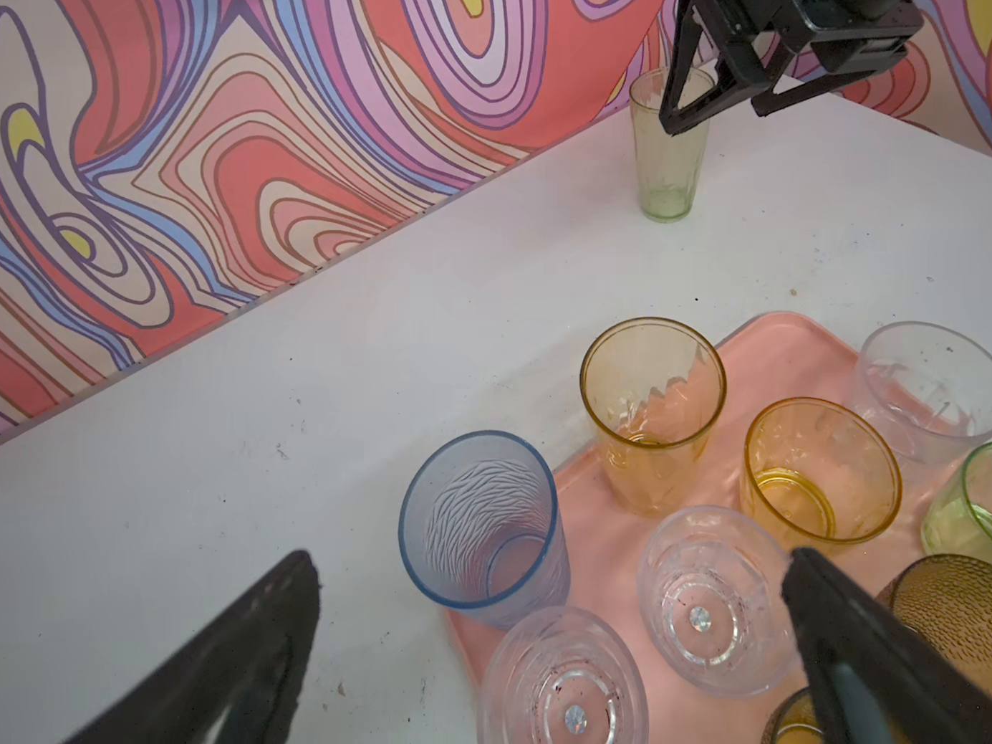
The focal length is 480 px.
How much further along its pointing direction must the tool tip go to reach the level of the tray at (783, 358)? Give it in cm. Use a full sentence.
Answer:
The approach depth from the fingertips to the tray at (783, 358) is about 30.1 cm.
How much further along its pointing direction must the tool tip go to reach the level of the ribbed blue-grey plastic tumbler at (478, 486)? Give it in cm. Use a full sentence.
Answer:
The approach depth from the fingertips to the ribbed blue-grey plastic tumbler at (478, 486) is about 15.6 cm.
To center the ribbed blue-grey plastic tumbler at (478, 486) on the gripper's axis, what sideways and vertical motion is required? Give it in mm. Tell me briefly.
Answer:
Shift 44 mm left and 139 mm down.
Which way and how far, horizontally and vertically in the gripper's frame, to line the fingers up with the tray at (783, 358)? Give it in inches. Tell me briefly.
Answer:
The gripper should go 8.2 in right and 5.7 in down.
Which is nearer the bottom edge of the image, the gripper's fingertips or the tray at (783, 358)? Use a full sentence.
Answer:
The gripper's fingertips are closer to the bottom edge than the tray at (783, 358).
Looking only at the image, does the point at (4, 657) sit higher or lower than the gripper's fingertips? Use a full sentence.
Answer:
The point at (4, 657) is lower in the image.
